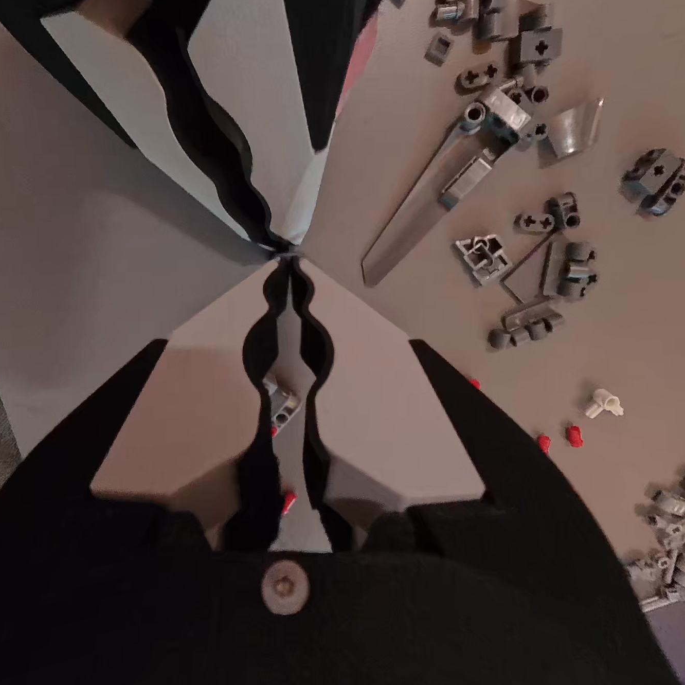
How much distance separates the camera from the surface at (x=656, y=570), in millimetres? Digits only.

277

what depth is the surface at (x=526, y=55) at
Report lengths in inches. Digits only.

6.1

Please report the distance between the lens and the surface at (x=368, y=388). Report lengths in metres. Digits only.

0.085

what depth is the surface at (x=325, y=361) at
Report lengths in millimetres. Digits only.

96

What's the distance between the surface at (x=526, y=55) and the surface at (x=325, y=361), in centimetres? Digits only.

14.7

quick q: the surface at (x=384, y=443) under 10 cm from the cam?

Yes.

